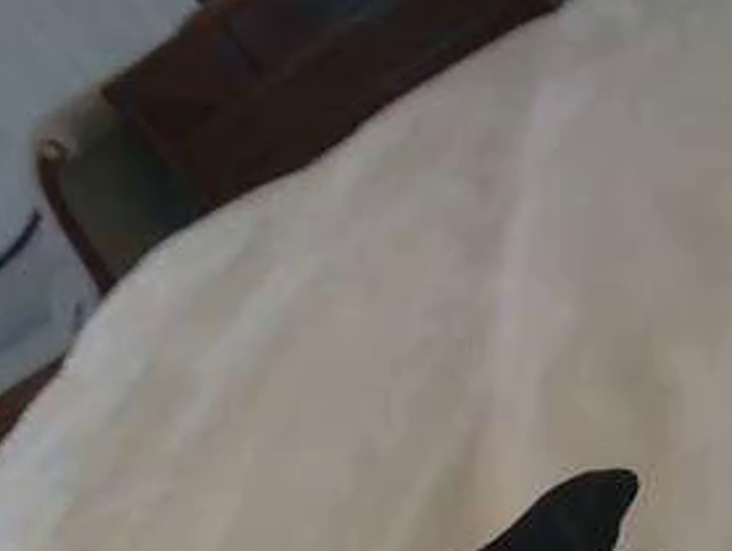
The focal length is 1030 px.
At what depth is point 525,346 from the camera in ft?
1.589

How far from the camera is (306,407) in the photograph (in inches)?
24.02

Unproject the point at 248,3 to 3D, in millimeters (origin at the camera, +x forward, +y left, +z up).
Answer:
(2807, 291, 699)

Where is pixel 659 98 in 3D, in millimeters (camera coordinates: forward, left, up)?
(640, -185, 112)

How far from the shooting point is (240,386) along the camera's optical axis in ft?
2.388

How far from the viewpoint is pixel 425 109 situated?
1.136 metres

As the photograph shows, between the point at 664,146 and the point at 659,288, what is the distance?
0.500ft

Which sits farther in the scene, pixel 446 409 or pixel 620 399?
pixel 446 409

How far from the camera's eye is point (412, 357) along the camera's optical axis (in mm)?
568

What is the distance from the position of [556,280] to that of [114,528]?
1.037 feet

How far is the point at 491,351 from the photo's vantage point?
19.95 inches

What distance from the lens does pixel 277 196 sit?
49.53 inches

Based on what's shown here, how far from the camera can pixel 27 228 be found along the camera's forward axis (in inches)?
144.95

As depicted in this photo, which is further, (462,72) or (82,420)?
(462,72)

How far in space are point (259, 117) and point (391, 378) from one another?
2.432 metres

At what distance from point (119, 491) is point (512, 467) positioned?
0.366 m

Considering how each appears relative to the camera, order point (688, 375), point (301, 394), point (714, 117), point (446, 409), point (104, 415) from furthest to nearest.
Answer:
point (104, 415), point (301, 394), point (714, 117), point (446, 409), point (688, 375)

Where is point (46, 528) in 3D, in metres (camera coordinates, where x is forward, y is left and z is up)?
(0.715, 0.209, -0.168)

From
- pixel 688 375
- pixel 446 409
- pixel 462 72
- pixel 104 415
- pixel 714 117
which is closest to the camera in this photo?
pixel 688 375

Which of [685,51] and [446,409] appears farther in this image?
[685,51]

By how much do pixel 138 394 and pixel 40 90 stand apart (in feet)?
9.395

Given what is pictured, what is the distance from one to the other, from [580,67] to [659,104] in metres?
0.253

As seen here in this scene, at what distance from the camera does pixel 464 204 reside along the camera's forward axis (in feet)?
2.461
